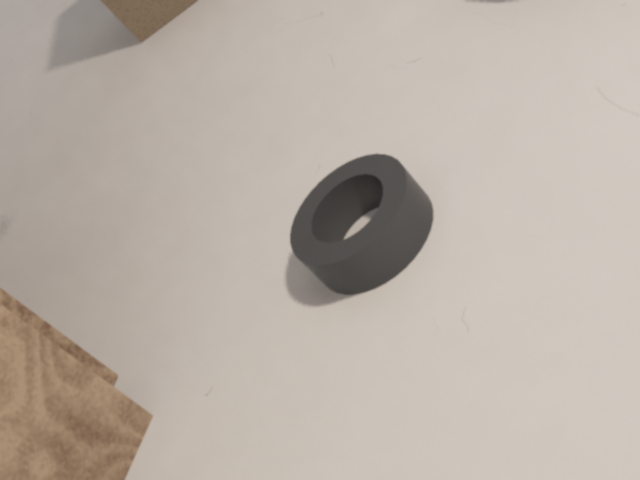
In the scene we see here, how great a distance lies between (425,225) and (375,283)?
2.8 centimetres

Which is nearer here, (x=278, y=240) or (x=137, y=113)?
(x=278, y=240)

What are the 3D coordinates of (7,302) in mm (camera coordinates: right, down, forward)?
(-115, 23, 361)

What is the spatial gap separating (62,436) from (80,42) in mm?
434

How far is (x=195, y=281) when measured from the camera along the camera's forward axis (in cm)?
42.8

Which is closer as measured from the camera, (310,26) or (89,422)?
(89,422)

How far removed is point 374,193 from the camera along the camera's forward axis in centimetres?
37.6

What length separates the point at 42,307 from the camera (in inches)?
19.65

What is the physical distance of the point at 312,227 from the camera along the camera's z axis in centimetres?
36.8

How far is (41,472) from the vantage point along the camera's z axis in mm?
346

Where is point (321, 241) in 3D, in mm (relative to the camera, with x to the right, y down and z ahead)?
(1, 1, 368)

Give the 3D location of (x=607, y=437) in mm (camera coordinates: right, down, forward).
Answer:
(77, 53, 261)

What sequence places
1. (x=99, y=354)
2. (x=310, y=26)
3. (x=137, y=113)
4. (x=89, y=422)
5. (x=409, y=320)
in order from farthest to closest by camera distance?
(x=137, y=113) → (x=310, y=26) → (x=99, y=354) → (x=89, y=422) → (x=409, y=320)

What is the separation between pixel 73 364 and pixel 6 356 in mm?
28

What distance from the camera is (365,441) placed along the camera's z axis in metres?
0.311

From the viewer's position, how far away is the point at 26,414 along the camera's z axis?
13.53 inches

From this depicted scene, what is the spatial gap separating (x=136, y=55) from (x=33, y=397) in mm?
340

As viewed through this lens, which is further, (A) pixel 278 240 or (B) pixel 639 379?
(A) pixel 278 240

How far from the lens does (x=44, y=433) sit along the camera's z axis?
348mm

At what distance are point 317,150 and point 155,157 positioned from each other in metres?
0.128

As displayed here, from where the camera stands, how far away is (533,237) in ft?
1.058

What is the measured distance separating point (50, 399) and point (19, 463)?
0.98 inches

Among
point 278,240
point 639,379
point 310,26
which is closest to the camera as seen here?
point 639,379
